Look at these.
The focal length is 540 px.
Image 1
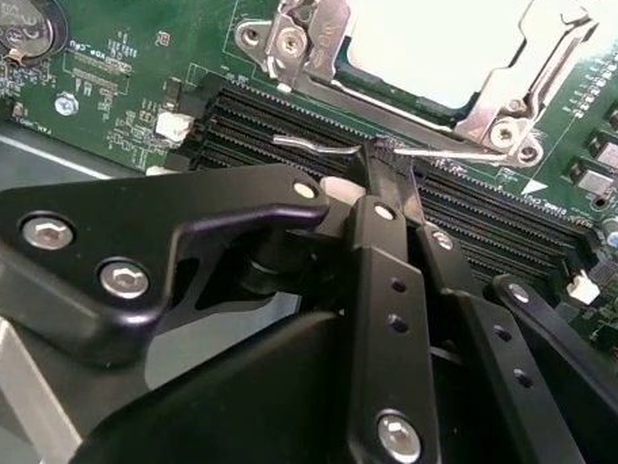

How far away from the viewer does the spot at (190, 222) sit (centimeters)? Around 9.2cm
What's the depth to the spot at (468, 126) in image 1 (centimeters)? Around 15.9cm
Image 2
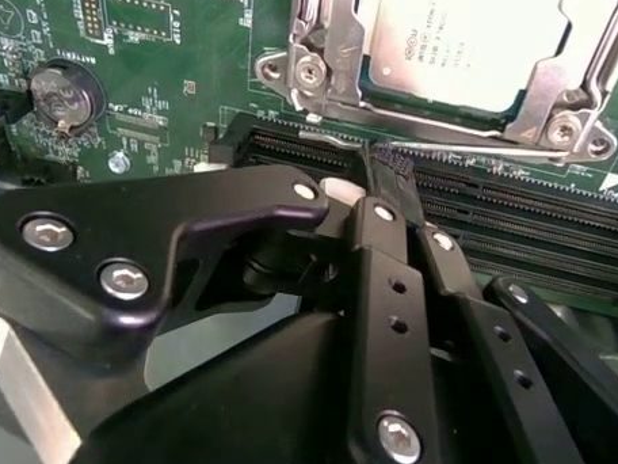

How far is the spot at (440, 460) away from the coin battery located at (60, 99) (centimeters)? Around 15.8cm
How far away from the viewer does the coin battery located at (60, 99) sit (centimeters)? Around 17.2cm
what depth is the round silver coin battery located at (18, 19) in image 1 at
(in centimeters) Around 16.2cm
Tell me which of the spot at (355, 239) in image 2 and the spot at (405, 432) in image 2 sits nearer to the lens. The spot at (405, 432) in image 2
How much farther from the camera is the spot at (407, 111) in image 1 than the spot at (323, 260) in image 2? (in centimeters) 4.6cm
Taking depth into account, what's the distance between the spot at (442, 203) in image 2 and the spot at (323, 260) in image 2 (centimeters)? Around 6.3cm
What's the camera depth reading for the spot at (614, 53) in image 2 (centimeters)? Around 12.3cm
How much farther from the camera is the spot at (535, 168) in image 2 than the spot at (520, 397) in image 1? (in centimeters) 7.3cm
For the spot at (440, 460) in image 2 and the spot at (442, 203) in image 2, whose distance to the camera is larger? The spot at (442, 203) in image 2
